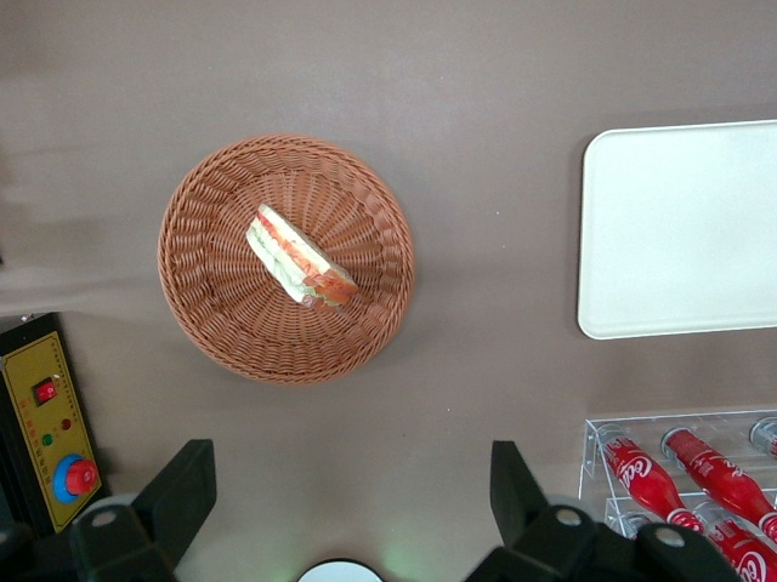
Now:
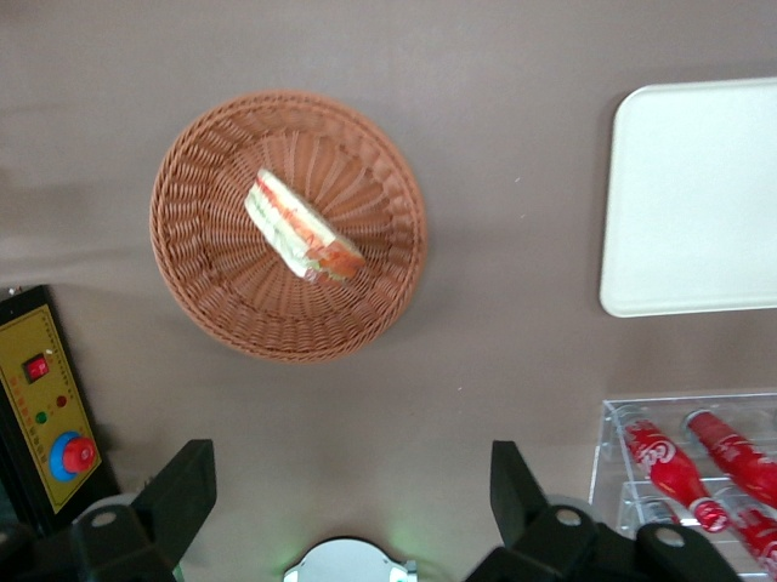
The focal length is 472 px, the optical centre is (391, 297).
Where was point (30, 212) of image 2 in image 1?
[45, 245]
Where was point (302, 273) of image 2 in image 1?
[300, 299]
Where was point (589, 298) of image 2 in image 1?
[568, 322]
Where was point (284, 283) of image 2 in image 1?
[282, 309]
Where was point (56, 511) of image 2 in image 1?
[57, 532]
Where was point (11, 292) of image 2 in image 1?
[23, 319]
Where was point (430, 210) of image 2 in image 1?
[418, 241]
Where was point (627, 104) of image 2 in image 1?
[594, 145]
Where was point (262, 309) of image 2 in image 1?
[261, 334]
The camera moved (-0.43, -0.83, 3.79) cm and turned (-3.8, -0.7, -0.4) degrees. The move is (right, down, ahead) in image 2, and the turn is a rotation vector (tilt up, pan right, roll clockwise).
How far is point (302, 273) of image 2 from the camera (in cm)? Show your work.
Same point in image 1: (300, 299)
Lens distortion: small
Corrected for the turn = (300, 299) rotated by (3.8, 0.7, 0.4) degrees = (306, 267)
Parallax in y = 267 − 273 = -6 px, too small to triangulate
Estimated depth ≈ 43.5 cm
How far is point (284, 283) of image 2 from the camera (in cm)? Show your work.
Same point in image 1: (282, 309)
Lens distortion: small
Corrected for the turn = (282, 309) rotated by (3.8, 0.7, 0.4) degrees = (288, 277)
Parallax in y = 277 − 283 = -6 px, too small to triangulate
Estimated depth ≈ 55.7 cm
